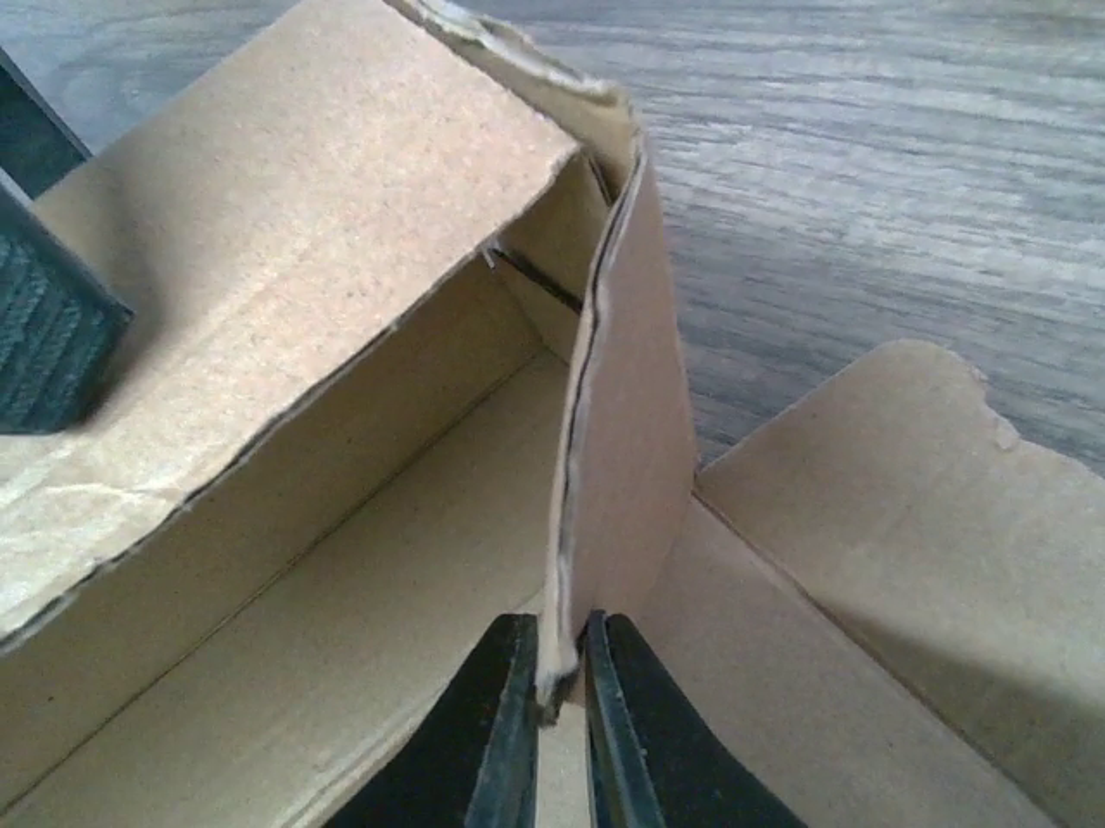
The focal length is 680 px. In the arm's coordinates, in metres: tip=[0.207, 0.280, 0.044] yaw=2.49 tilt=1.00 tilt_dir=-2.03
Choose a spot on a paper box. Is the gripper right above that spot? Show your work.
Paper box: at (382, 240)
Where the gripper would land: (560, 656)
Error right in the image ≈ -0.005 m
Error up in the image ≈ 0.033 m
Image right, in the arm's axes = (cos(yaw), sin(yaw)) = (cos(2.49), sin(2.49)) = (-0.795, 0.606)
Image up, in the arm's axes = (-sin(yaw), cos(yaw)) = (-0.606, -0.795)
Move = error right * image right + error up * image up = -0.005 * (-0.795, 0.606) + 0.033 * (-0.606, -0.795) = (-0.016, -0.029) m
Target = tip + move = (0.207, 0.280) + (-0.016, -0.029) = (0.191, 0.251) m
Length of the move = sqrt((-0.016)^2 + (-0.029)^2) = 0.033 m
Lined up (within 0.02 m)? 0.033 >= 0.02, so no
